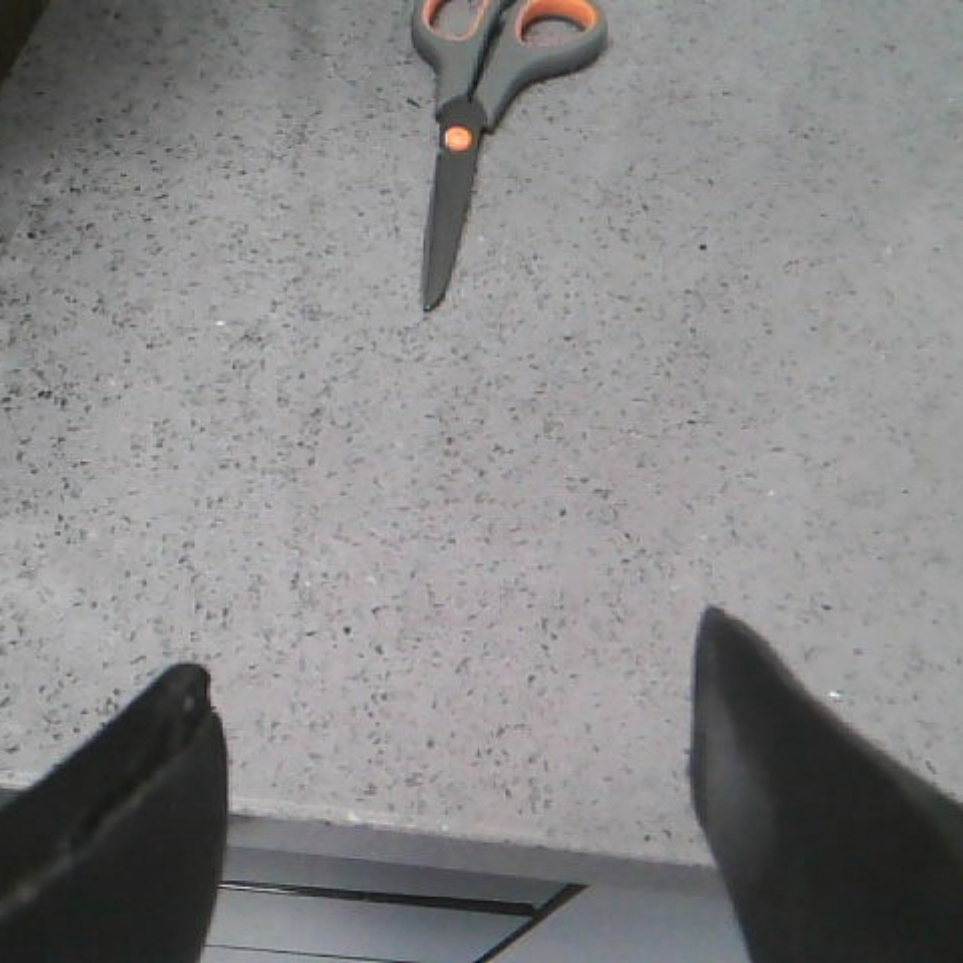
Question: how far do I still have to push forward to be even with the scissors
[A] 2.268 m
[B] 0.630 m
[C] 0.332 m
[D] 1.196 m
Answer: [C]

Question: Relative to the hand, does the scissors fall on the left or right?
[A] right
[B] left
Answer: [A]

Question: Homework: given the wrist camera view, must the robot's hand move up or down to point directly at the scissors?
[A] up
[B] down
Answer: [A]

